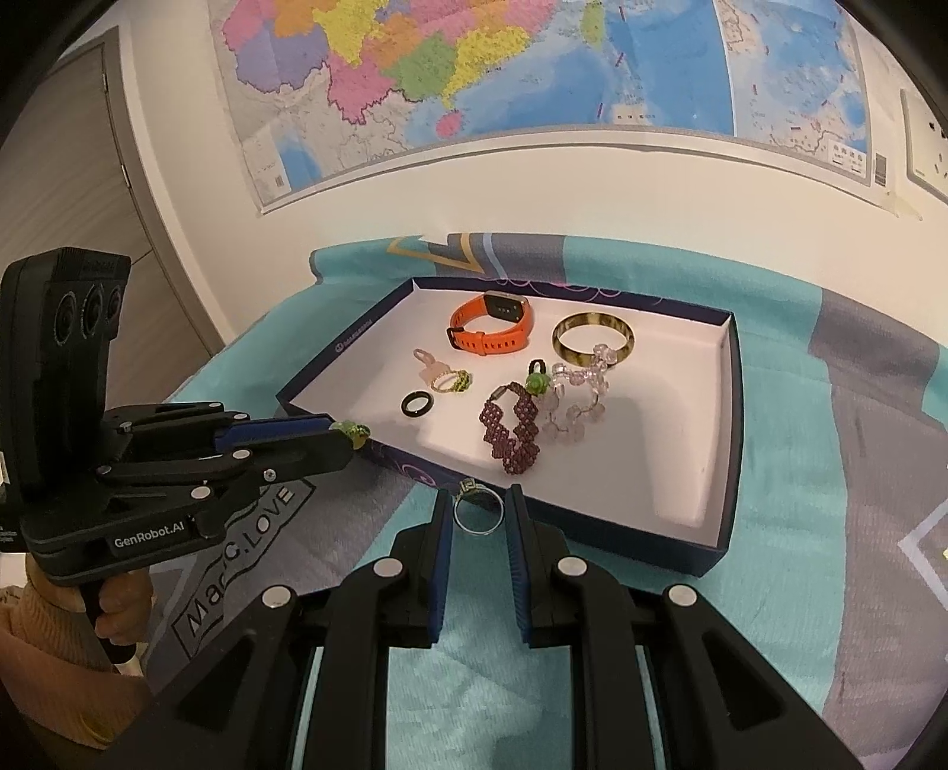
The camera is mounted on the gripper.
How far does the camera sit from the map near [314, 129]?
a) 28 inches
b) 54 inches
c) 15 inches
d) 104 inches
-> c
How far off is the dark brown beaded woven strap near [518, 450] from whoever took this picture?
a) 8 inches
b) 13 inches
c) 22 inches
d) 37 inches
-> a
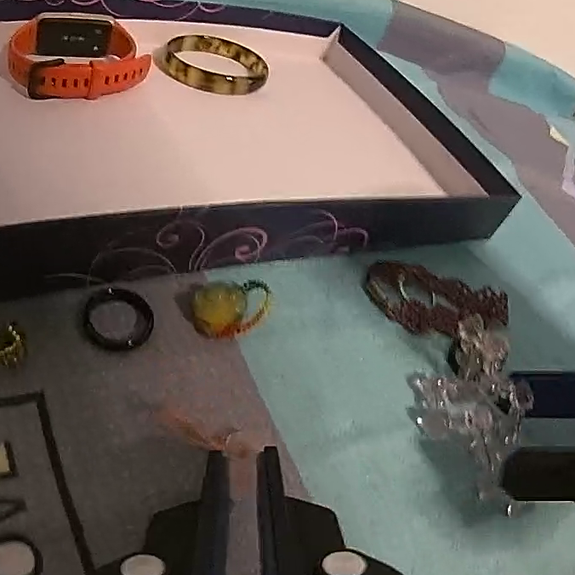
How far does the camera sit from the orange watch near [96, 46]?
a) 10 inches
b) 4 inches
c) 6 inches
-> a
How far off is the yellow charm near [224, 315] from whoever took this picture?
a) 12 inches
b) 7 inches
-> b
